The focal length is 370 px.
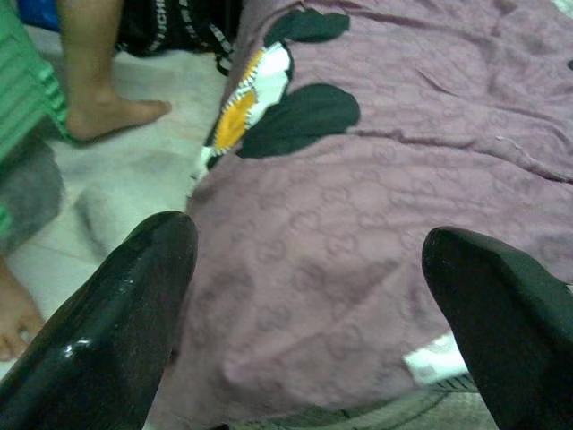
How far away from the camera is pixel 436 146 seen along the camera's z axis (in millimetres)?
256

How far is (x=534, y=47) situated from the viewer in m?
0.408

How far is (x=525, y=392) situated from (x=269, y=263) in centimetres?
12.9

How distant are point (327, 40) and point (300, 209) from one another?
0.241m

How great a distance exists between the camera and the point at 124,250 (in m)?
0.072

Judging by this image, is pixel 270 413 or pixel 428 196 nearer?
pixel 270 413

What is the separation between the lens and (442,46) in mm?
388

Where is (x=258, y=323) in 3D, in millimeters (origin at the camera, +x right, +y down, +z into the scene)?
(-15, 52, 171)

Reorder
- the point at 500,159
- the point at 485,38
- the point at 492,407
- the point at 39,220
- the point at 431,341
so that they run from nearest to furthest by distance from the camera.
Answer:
the point at 492,407 < the point at 431,341 < the point at 500,159 < the point at 485,38 < the point at 39,220

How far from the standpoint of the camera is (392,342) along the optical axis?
151 mm

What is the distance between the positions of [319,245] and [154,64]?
1.039m

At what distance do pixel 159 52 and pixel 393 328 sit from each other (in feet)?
3.729

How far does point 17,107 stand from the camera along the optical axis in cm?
65.2

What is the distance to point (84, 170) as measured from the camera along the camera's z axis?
0.783 meters

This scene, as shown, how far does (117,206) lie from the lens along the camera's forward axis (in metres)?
0.736

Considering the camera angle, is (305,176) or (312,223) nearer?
(312,223)

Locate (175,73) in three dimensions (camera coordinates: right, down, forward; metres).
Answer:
(-0.321, -0.395, 1.019)

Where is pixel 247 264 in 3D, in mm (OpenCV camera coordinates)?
(-21, 26, 186)

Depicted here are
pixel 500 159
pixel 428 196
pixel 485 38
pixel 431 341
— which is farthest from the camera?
pixel 485 38

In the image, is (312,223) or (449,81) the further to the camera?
(449,81)

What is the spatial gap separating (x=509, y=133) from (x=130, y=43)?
1047mm

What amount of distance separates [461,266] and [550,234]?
127 mm

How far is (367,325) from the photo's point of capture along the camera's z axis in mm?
154
